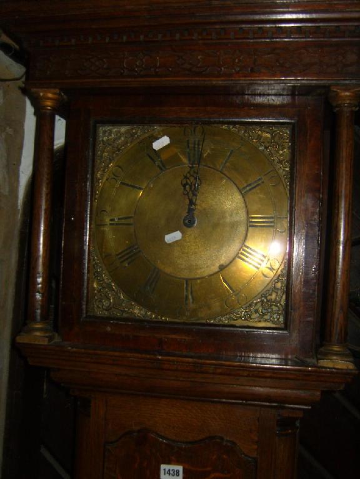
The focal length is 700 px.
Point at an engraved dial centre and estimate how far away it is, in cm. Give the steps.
Location: (197, 239)
Edges: (135, 227), (246, 220)
Span in the image = √((246 - 135)² + (227 - 220)²) = 111 px
True span ≈ 16.4 cm
Depth = focal length × true span / span in the image = 700 × 16.4 / 111 = 103.4 cm
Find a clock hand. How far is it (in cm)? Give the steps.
Location: (192, 187)
Edges: (187, 227), (203, 135)
Span in the image = √((203 - 187)² + (227 - 135)²) = 93 px
True span ≈ 13.8 cm
Depth = focal length × true span / span in the image = 700 × 13.8 / 93 = 103.9 cm
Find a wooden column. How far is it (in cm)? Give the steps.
Location: (41, 219)
Edges: (35, 341), (47, 90)
Span in the image = √((47 - 35)² + (341 - 90)²) = 251 px
True span ≈ 37.3 cm
Depth = focal length × true span / span in the image = 700 × 37.3 / 251 = 104.0 cm
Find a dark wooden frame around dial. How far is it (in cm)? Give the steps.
Location: (298, 232)
Edges: (122, 96), (270, 356)
Span in the image = √((270 - 122)² + (356 - 96)²) = 299 px
True span ≈ 43.7 cm
Depth = focal length × true span / span in the image = 700 × 43.7 / 299 = 102.3 cm
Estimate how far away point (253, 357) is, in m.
0.985
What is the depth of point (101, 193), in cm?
104.7
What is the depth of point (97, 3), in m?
0.971
